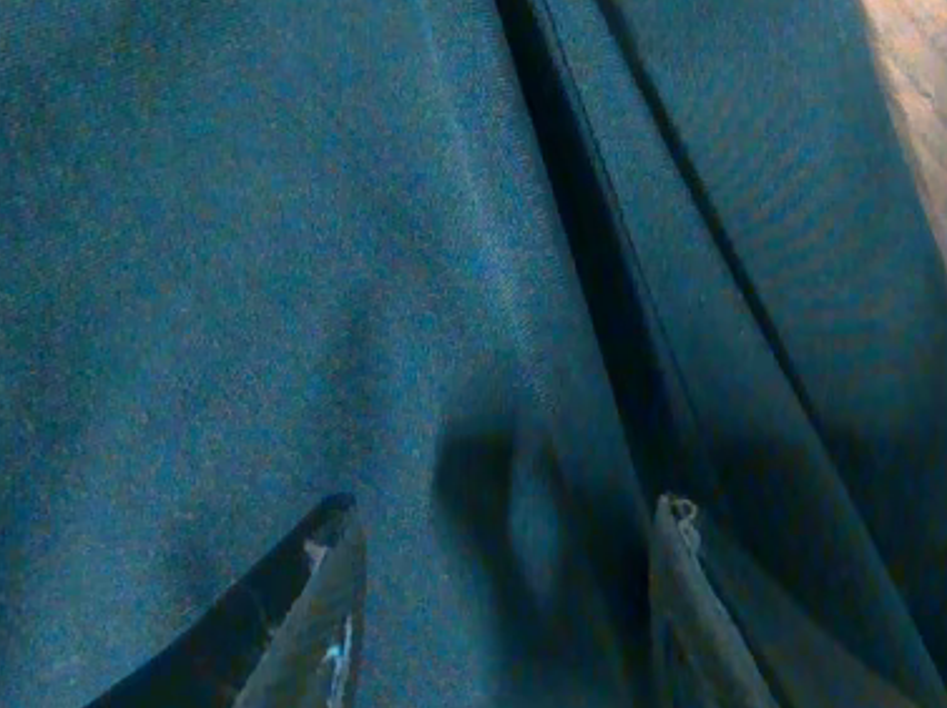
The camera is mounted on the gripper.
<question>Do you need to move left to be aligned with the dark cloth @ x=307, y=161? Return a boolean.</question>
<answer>True</answer>
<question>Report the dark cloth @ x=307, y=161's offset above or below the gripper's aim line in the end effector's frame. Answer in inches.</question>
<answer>Up 1.3 inches</answer>
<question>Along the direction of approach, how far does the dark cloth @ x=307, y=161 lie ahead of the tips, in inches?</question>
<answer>1.8 inches</answer>
